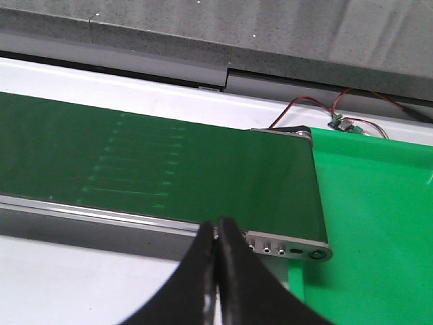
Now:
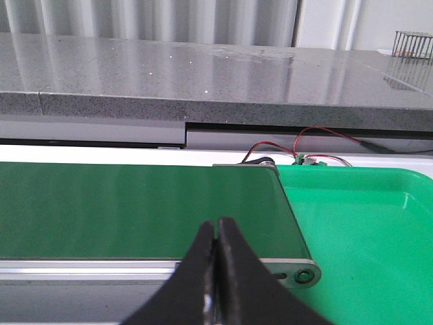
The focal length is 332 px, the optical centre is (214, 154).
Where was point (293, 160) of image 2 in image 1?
[330, 119]
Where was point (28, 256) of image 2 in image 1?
[91, 204]
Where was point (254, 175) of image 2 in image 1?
[288, 145]
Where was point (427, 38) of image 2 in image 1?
out of view
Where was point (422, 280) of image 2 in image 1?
[422, 262]
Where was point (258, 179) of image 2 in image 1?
[292, 149]
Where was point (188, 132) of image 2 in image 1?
[230, 76]
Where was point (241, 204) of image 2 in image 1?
[272, 176]
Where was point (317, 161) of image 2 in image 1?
[354, 124]
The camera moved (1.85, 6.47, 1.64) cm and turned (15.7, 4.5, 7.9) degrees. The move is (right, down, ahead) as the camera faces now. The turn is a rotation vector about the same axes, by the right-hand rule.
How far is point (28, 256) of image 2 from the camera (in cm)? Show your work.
Match in image 1: (91, 204)
Lens distortion: small
With the camera's turn undone = (91, 204) rotated by (-15.7, -4.5, -7.9) degrees = (63, 328)
Parallax in y = 328 - 256 = 72 px
Pixels from centre = 328 - 154 = 174 px
Depth = (focal length · move down - pixels from centre · move ahead) / parallax = (332 · 6.47 - 174 · 1.64) / 72 = (2148.04 - 285.36) / 72 = 1862.68 / 72 = 25.9 cm
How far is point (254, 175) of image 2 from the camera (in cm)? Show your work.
Match in image 1: (288, 145)
Lens distortion: small
With the camera's turn undone = (288, 145) rotated by (-15.7, -4.5, -7.9) degrees = (267, 228)
Parallax in y = 228 - 175 = 53 px
Pixels from centre = 228 - 154 = 74 px
Depth = (focal length · move down - pixels from centre · move ahead) / parallax = (332 · 6.47 - 74 · 1.64) / 53 = (2148.04 - 121.36) / 53 = 2026.68 / 53 = 38.2 cm
